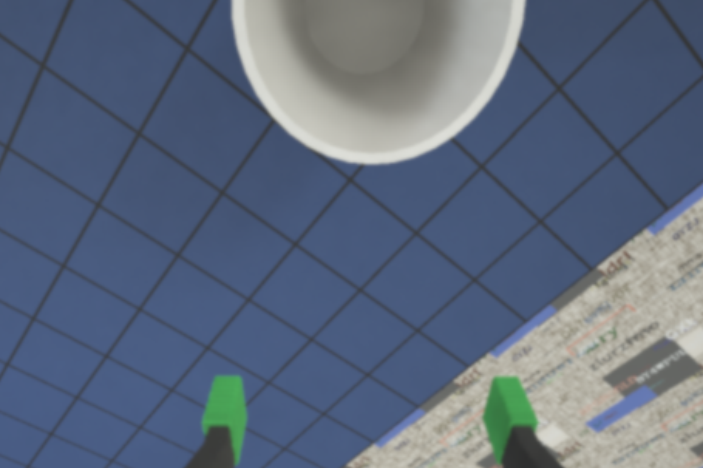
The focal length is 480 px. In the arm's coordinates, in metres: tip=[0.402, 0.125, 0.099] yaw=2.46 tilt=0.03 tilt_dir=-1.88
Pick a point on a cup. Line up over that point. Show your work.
Cup: pixel (377, 34)
Where the gripper would land: (355, 241)
Gap right in the picture ≈ 0.007 m
Gap up in the picture ≈ 0.090 m
Picture right, in the arm's axes = (cos(yaw), sin(yaw)) = (cos(2.46), sin(2.46)) = (-0.777, 0.630)
Picture up, in the arm's axes = (-sin(yaw), cos(yaw)) = (-0.630, -0.777)
Move = gap right × picture right + gap up × picture up = 0.007 × (-0.777, 0.630) + 0.090 × (-0.630, -0.777) = (-0.062, -0.066) m
New position = tip + move = (0.402, 0.125) + (-0.062, -0.066) = (0.340, 0.059) m
Length of the move = √((-0.062)² + (-0.066)²) = 0.091 m
Lined up before moving (within 0.02 m)? 0.091 ≥ 0.02, so no
